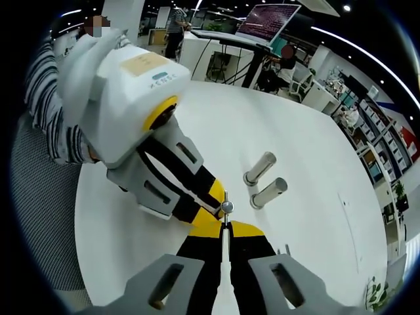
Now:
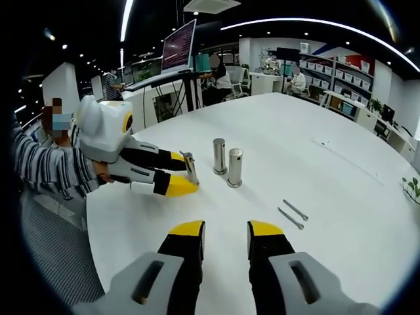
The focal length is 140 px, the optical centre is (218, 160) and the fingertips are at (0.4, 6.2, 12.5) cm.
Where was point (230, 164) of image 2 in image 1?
[267, 190]
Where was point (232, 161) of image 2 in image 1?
[272, 190]
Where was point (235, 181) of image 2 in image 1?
[259, 203]
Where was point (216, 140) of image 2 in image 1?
[269, 156]
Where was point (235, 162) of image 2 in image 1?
[274, 193]
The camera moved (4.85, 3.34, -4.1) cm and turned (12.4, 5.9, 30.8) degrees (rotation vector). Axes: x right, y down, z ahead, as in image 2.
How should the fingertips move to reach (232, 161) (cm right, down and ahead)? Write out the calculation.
Match in image 1: (272, 190)
Lens distortion: too large to triangulate
Depth by eye ≈ 19.9 cm
Right of the camera = (x − centre x) × depth ÷ focal length = (232 − 218) × 19.9 ÷ 140 = 2.0 cm
Down from the camera = (y − centre y) × depth ÷ focal length = (161 − 160) × 19.9 ÷ 140 = 0.1 cm
Offset = (right, down, depth) − fingertips = (2.0, 0.1, 19.9) − (0.4, 6.2, 12.5) = (1.6, -6.1, 7.4) cm
Between the fingers? no
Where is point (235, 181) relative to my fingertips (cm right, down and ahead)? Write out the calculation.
Match in image 1: (259, 203)
Lens distortion: too large to triangulate
Depth by eye ≈ 22.3 cm
Right of the camera = (x − centre x) × depth ÷ focal length = (235 − 218) × 22.3 ÷ 140 = 2.7 cm
Down from the camera = (y − centre y) × depth ÷ focal length = (181 − 160) × 22.3 ÷ 140 = 3.3 cm
Offset = (right, down, depth) − fingertips = (2.7, 3.3, 22.3) − (0.4, 6.2, 12.5) = (2.3, -2.9, 9.8) cm
Between the fingers? no
